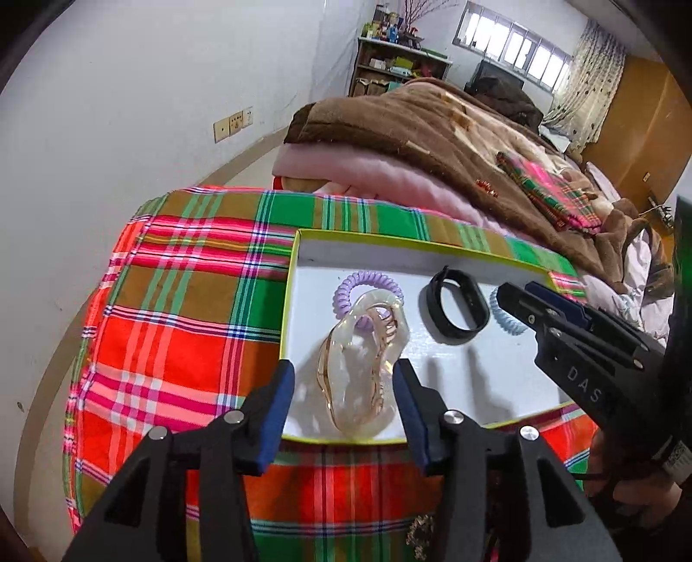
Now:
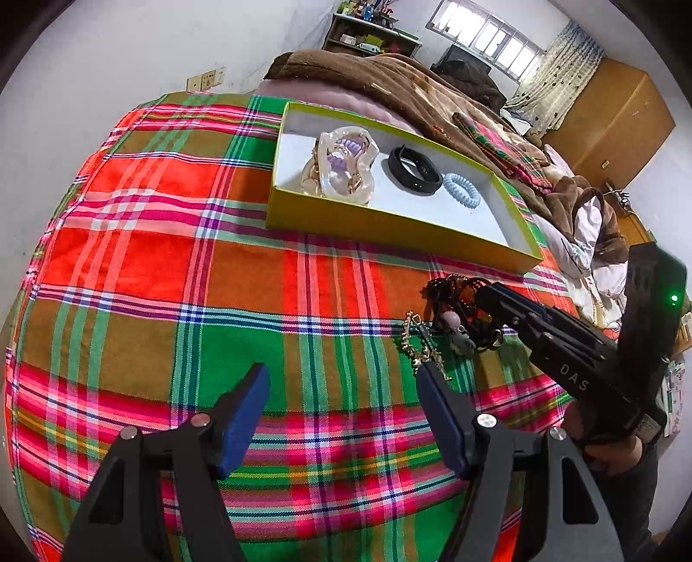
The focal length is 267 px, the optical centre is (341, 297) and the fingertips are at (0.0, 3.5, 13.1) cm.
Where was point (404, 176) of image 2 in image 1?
[443, 323]
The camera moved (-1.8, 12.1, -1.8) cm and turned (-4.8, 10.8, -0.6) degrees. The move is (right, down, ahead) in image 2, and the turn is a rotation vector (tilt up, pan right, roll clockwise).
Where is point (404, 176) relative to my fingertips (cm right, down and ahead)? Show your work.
In image 1: (443, 323)
Lens distortion: too large to triangulate
Depth by eye ≈ 23.2 cm
Right of the camera ≈ 6.0 cm
Down from the camera ≈ -11.6 cm
Offset = (right, down, depth) - fingertips = (6.0, -11.6, 23.2) - (0.0, 3.5, 13.1) = (6.0, -15.1, 10.1) cm
Between the fingers? no
